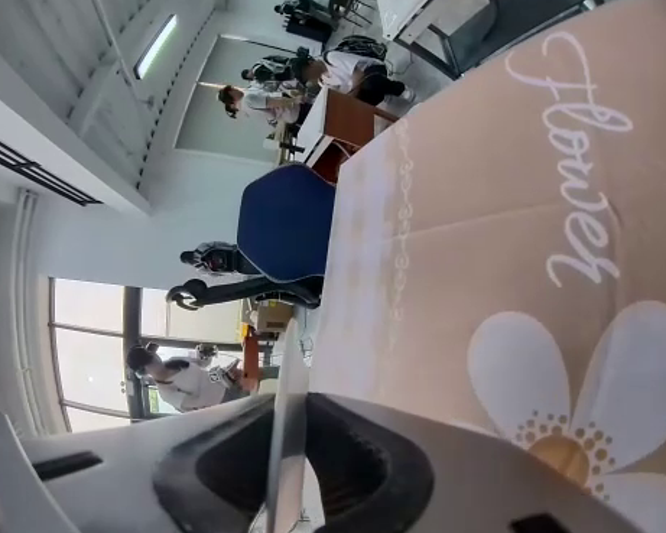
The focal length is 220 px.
The camera sees pixel [429, 156] at a depth of 0.2 m.
The distance between the lens and pixel [129, 299] is 2.6 m.
Between pixel [270, 228] and pixel [181, 171], the one closer to the camera is pixel [270, 228].
Between pixel [450, 247] and pixel [119, 419], the nearer to the camera turns out to be pixel [450, 247].
Looking through the camera, pixel [146, 227] is about 2.6 m away.
